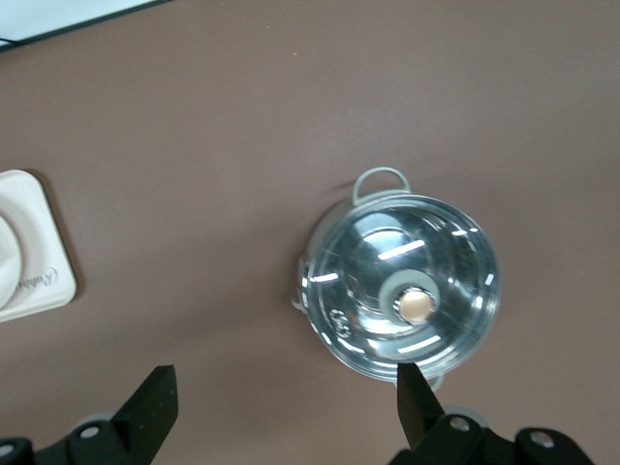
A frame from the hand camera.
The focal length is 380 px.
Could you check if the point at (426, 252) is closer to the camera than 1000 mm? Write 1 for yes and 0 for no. 1
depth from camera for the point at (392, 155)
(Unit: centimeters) 57.0 cm.
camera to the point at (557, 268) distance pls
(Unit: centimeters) 59.5 cm.
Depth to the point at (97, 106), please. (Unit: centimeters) 56.1 cm.
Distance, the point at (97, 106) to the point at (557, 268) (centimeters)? 76.0 cm.
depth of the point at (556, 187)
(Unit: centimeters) 57.6 cm.
